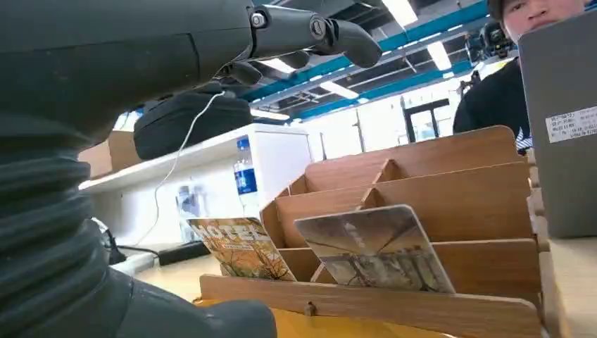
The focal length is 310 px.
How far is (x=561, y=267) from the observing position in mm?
293

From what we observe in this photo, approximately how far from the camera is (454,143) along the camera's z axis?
24.7 centimetres

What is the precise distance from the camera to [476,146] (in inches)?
9.42

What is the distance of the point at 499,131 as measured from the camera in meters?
0.230

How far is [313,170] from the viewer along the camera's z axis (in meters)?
0.320

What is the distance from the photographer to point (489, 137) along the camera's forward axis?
0.233 metres

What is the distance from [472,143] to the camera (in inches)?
9.47

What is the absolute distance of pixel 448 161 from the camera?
0.251m
